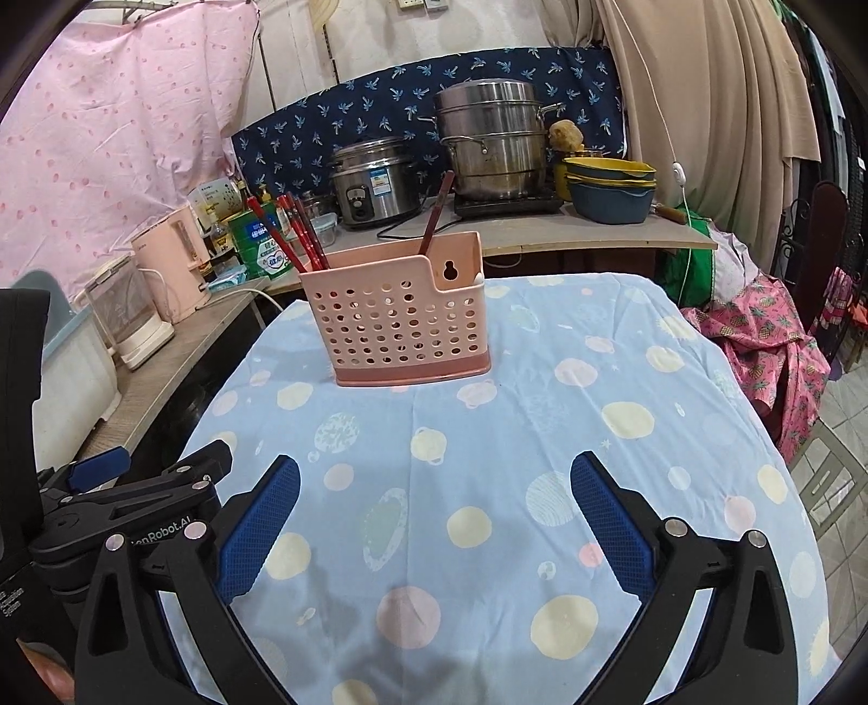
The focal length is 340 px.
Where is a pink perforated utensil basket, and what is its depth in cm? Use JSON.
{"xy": [399, 316], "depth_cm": 33.2}
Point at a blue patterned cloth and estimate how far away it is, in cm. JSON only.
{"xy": [285, 153], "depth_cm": 100.1}
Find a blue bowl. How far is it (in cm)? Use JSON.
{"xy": [601, 204], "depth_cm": 64.1}
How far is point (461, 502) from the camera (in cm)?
25.4
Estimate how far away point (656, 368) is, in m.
0.326
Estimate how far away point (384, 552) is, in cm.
22.8
